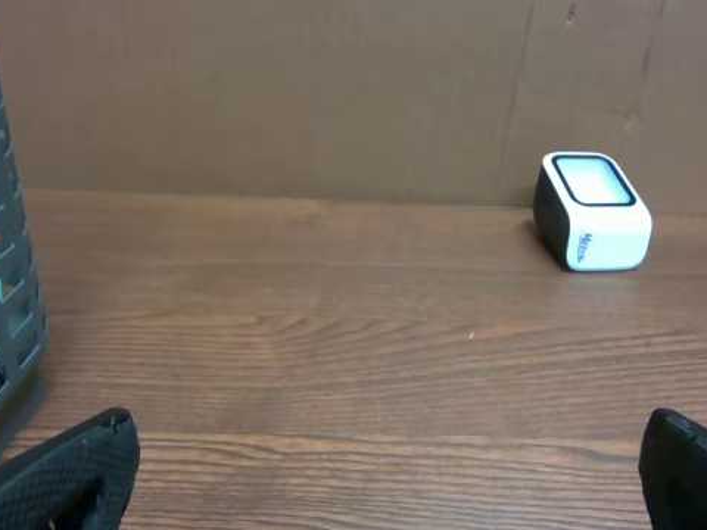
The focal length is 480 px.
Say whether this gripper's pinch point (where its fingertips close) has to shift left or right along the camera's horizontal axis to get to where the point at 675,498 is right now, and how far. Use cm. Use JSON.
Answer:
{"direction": "right", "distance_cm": 4.8}

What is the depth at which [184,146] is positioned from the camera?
0.628 m

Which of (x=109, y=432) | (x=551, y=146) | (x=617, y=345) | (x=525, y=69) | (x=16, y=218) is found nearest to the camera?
(x=109, y=432)

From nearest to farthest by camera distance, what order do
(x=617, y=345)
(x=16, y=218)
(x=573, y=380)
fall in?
(x=16, y=218)
(x=573, y=380)
(x=617, y=345)

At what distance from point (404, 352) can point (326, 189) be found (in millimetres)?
326

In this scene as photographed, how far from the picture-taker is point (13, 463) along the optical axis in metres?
0.074

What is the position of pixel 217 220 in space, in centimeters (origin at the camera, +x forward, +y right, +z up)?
(56.9, -15.8, 5.3)

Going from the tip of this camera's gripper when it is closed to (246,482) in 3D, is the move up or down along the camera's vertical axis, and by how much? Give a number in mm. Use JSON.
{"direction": "down", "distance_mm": 89}

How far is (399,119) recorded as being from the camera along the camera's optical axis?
1.926 ft

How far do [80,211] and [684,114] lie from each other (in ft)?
2.407

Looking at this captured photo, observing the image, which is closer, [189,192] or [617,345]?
[617,345]

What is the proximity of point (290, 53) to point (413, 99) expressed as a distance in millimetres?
153

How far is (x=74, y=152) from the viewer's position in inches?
25.36

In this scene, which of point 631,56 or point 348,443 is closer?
point 348,443

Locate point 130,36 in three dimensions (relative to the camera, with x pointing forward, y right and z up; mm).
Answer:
(569, -259, 267)

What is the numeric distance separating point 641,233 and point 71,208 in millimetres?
639

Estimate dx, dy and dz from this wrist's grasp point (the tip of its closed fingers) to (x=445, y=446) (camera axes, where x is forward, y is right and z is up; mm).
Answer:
(199, 53, -79)

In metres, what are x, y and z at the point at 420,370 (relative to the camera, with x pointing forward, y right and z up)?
(0.354, 0.050, -0.078)

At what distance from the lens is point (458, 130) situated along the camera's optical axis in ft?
1.925

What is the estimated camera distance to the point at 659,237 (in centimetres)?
55.1

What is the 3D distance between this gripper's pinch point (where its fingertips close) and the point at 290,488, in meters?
0.202

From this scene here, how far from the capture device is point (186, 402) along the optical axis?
1.065 ft

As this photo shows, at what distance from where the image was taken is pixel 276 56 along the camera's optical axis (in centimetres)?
56.4

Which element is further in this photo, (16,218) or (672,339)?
(672,339)

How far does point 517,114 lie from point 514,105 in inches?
0.45

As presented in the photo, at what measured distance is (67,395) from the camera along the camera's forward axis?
0.330 m

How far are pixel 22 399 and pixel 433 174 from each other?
19.01 inches
